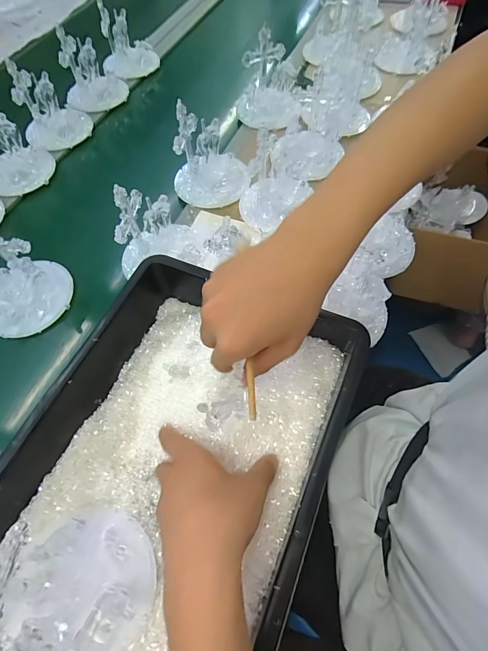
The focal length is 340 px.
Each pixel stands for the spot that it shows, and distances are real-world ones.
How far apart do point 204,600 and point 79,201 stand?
838mm

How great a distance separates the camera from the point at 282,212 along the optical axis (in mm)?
545

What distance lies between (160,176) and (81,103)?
0.252 meters

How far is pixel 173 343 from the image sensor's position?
40.4 centimetres

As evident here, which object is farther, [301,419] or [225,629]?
[301,419]

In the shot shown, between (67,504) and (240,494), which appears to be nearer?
(240,494)

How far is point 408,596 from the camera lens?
294mm

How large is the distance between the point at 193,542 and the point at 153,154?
0.963 meters

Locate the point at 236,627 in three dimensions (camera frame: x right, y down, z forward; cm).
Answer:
(-0.4, 17.3, 19.6)

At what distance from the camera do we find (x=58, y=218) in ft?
2.585

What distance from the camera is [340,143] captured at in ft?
2.036

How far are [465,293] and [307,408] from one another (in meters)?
0.835

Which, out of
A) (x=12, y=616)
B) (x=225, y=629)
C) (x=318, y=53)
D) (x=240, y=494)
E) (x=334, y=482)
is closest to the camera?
(x=225, y=629)

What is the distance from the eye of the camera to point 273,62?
649 millimetres

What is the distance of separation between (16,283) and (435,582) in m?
0.594

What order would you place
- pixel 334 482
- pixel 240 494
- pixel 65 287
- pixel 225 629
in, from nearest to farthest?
pixel 225 629
pixel 240 494
pixel 334 482
pixel 65 287

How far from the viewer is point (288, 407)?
36.7cm

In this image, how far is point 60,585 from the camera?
0.304 metres

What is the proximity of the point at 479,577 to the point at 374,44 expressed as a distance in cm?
91.3

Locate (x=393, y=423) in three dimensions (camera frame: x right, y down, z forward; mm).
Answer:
(187, 122, 425)

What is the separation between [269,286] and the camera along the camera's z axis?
0.237 metres

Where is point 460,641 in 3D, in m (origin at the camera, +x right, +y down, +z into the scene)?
(0.140, 0.205, 0.221)

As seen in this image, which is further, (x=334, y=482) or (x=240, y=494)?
(x=334, y=482)
